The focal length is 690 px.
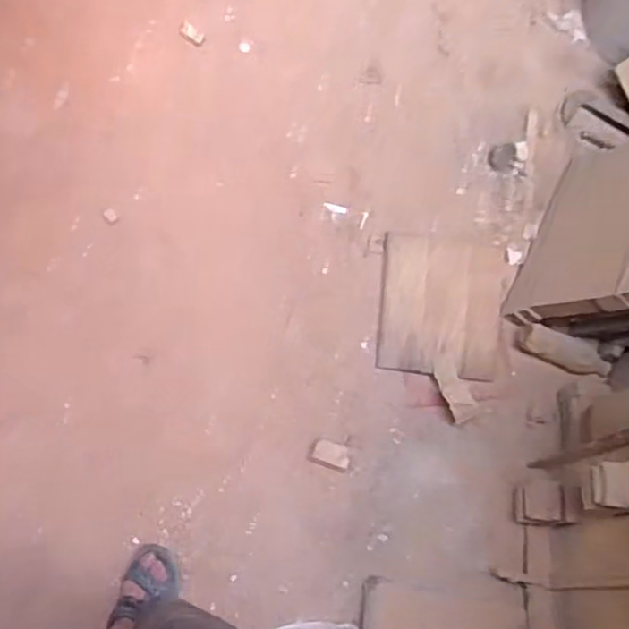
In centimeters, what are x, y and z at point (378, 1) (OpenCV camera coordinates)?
(13.4, -73.8, 187.1)

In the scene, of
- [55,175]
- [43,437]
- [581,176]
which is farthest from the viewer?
[581,176]

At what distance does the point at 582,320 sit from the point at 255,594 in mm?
907

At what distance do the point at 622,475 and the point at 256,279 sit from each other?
0.813 meters

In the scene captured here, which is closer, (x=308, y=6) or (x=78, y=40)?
(x=78, y=40)

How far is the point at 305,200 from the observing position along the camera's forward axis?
1.672 metres

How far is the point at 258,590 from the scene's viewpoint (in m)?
1.368

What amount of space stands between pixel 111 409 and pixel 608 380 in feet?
3.538

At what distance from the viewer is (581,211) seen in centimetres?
163.4

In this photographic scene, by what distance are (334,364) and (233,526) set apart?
0.426 metres

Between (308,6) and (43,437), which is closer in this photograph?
(43,437)

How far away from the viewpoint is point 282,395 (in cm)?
151.9

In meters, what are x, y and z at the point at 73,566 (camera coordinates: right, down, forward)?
(-0.483, 0.508, 1.282)

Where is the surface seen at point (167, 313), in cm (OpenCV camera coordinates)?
(-32.2, 0.1, 149.7)

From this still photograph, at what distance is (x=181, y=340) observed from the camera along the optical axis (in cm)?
148.9

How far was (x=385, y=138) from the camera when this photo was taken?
174.1 cm

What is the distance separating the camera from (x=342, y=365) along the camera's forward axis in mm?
1571

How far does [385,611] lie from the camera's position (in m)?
1.374

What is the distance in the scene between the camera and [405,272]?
1.649 meters

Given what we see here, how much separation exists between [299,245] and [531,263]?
0.525 meters

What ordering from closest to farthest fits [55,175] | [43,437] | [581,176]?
[43,437] → [55,175] → [581,176]

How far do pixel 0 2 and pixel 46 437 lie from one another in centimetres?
100.1
